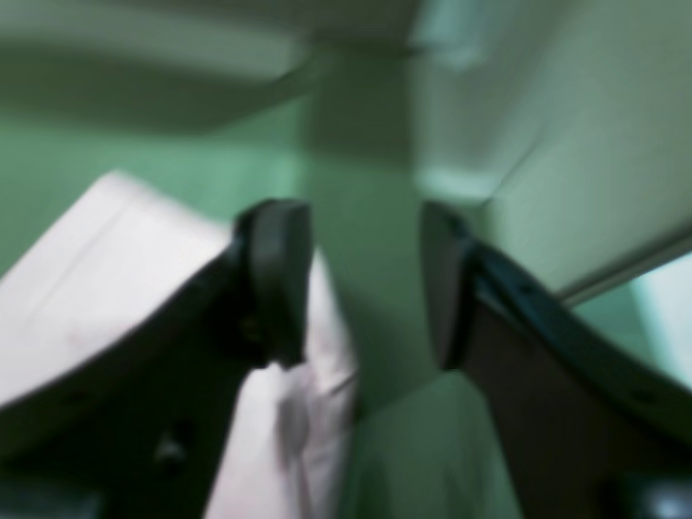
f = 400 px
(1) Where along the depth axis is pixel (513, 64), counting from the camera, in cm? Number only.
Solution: 30.1
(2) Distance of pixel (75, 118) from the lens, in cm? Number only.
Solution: 30.6
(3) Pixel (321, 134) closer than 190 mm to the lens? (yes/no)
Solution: No
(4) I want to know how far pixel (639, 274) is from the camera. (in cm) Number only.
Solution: 18.7
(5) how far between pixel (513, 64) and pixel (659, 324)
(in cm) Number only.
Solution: 25.1
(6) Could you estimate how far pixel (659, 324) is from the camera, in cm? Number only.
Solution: 32.5
